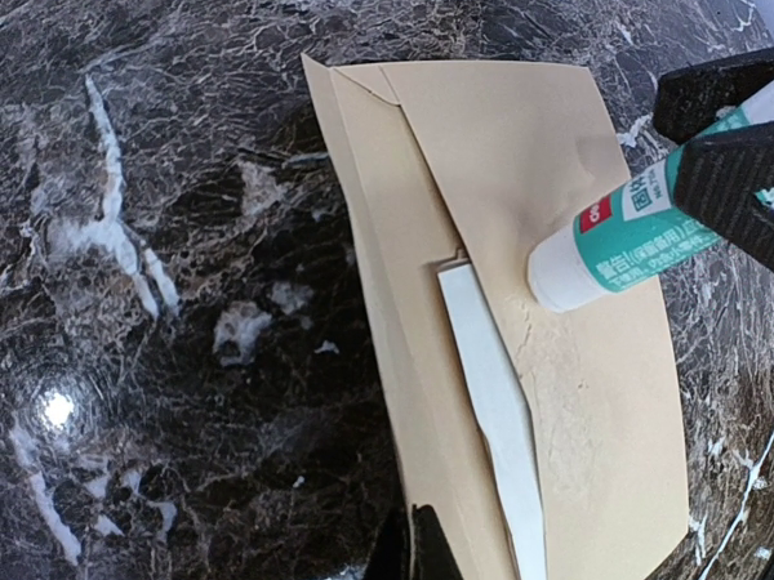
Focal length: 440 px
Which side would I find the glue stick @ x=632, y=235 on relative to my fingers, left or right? right
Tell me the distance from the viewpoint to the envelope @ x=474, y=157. 12.9 cm
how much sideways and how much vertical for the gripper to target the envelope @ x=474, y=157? right 1.9 cm; up 7.1 cm
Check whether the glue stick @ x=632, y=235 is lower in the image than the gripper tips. no
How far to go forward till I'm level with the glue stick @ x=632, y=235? 2.4 cm
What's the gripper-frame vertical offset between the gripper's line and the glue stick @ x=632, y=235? up 6.2 cm
